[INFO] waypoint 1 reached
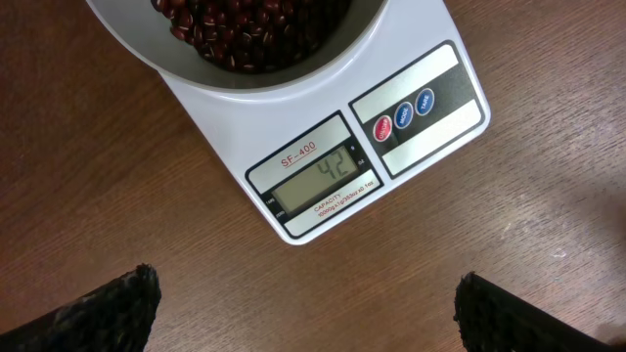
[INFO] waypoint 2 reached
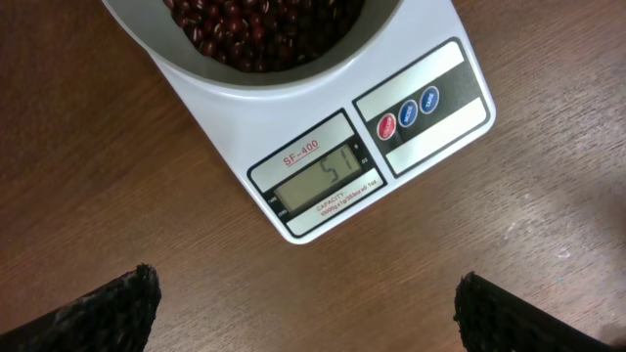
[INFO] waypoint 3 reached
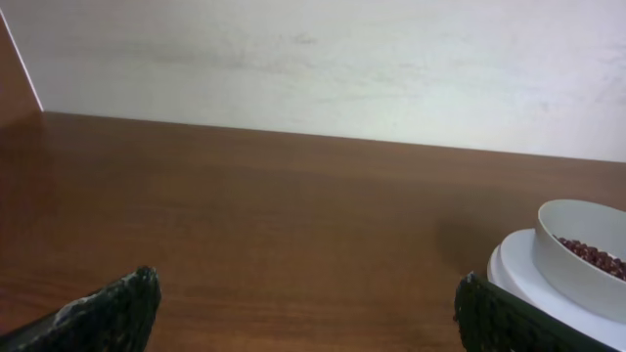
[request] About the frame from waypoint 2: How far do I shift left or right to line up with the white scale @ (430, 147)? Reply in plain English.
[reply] It's 7.1 cm right.
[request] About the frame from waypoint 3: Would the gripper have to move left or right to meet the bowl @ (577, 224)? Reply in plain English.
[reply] I'm going with right.
